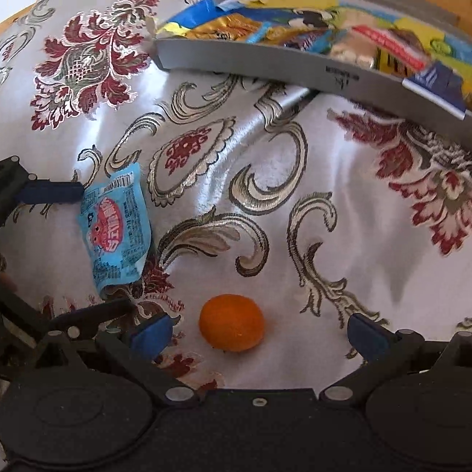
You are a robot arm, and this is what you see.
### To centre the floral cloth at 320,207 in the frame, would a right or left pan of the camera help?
right

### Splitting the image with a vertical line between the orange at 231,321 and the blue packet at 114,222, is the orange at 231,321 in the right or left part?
right

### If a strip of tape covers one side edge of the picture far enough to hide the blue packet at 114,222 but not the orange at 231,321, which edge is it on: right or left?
left

